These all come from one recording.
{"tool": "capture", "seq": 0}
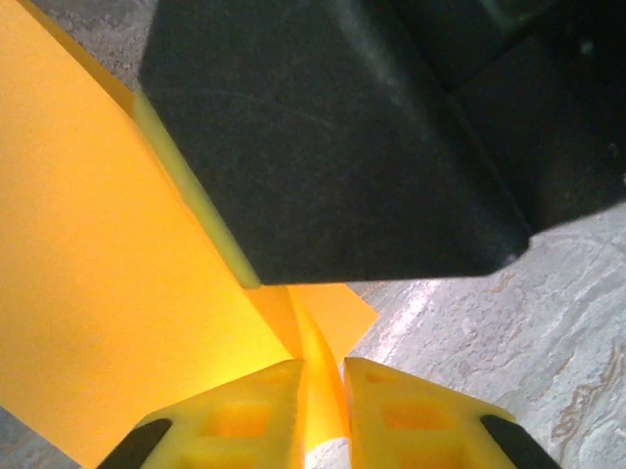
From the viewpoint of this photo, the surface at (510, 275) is 159 millimeters away.
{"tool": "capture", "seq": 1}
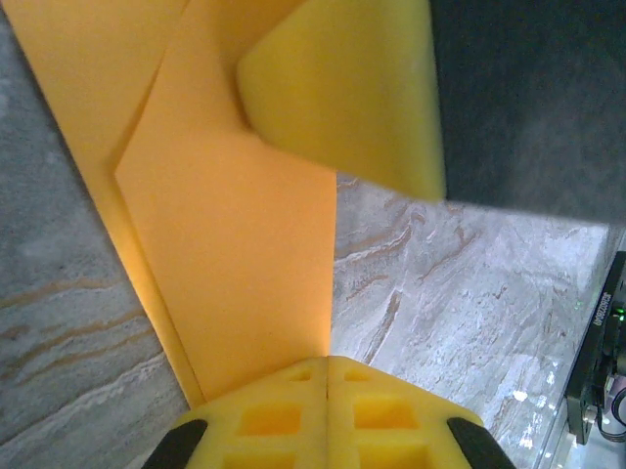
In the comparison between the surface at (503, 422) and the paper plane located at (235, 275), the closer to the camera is the paper plane located at (235, 275).
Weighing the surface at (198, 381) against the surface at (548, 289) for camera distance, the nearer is the surface at (198, 381).
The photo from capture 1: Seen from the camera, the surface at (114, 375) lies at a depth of 63 millimeters.
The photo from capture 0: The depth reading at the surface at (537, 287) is 162 millimeters.
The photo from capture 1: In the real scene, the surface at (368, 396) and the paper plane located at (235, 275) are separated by 34 millimeters, point to point.
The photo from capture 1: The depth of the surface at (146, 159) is 62 millimeters.
